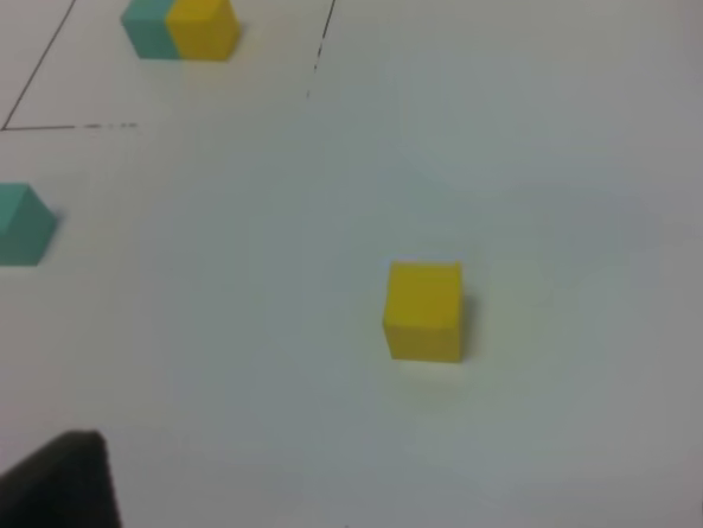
Prompt: how far is the teal cube seen at (27, 222) in front of gripper along the direction its pointing
a. 103.1 cm
b. 20.7 cm
c. 35.4 cm
d. 60.4 cm
Response: c

Prompt: Figure out whether the yellow cube seen at (422, 320) lies left or right of the hand.
a. left
b. right
Response: b

Prompt: How much farther forward along the gripper's axis is the yellow cube seen at (422, 320) than the fingertips?
a. 23.6 cm
b. 49.6 cm
Response: a

Prompt: Would you say the teal cube seen at (27, 222) is left or right of the gripper?
a. right
b. left
Response: b

